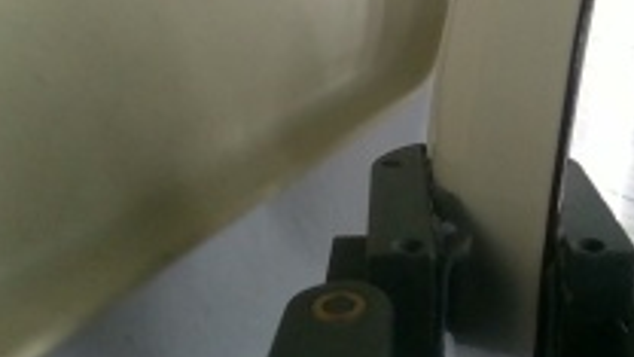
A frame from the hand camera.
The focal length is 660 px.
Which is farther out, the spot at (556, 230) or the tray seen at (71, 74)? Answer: The tray seen at (71, 74).
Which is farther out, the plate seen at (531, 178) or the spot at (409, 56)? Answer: The spot at (409, 56).
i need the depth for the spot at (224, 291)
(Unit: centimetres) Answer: 14.1cm.
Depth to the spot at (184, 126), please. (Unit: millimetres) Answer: 127mm.
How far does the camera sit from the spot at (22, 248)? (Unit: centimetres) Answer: 10.5cm.
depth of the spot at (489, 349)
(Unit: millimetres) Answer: 80mm.
